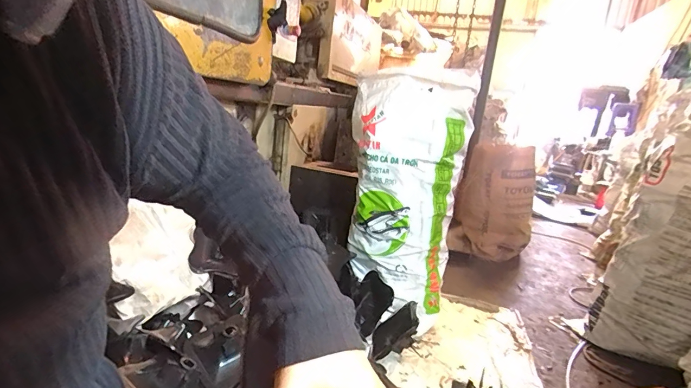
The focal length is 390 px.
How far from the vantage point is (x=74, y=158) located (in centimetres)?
18.6

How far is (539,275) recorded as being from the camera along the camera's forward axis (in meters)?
1.97

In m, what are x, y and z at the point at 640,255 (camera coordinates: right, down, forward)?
(0.971, 0.202, 1.268)

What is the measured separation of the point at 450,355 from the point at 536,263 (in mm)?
1247

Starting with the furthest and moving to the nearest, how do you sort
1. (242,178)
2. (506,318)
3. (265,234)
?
(506,318) > (242,178) > (265,234)

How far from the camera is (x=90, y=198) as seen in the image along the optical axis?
0.20m

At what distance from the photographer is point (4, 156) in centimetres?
16.2

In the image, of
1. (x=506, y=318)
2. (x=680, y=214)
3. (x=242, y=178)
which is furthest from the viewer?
(x=506, y=318)

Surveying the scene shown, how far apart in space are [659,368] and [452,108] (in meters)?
1.05

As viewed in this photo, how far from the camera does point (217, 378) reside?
877 mm

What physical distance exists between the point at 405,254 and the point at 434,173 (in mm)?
288

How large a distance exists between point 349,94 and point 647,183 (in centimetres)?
151.5

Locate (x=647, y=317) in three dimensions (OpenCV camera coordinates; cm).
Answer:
(97.6, 40.1, 124.7)

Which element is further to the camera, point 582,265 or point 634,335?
point 582,265

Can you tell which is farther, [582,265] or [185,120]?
[582,265]

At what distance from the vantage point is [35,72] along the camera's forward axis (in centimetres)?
16.7

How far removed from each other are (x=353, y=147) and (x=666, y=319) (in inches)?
58.18

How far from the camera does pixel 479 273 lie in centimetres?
184.3

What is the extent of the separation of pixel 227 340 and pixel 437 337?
71.6 centimetres

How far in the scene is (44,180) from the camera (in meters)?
0.17

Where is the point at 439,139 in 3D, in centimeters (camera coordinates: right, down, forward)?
(29.9, -17.4, 123.2)

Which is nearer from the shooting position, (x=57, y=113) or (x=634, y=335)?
(x=57, y=113)

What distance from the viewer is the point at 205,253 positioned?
4.098 feet
